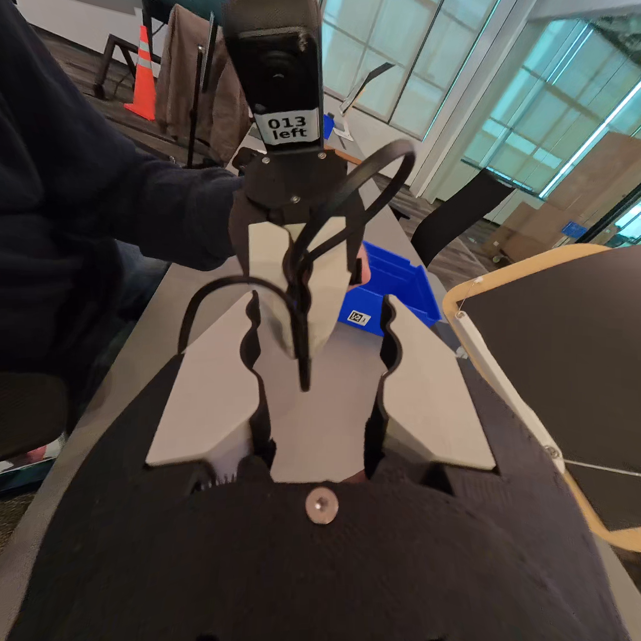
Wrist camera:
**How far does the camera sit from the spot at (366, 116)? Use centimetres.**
About 439.2 centimetres

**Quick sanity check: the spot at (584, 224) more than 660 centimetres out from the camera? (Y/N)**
N

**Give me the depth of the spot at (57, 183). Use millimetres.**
About 277 millimetres

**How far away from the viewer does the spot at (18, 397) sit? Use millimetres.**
About 230 millimetres

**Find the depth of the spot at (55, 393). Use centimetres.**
About 24.6 centimetres

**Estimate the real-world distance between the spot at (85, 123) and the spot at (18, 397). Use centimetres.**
About 27.2 centimetres

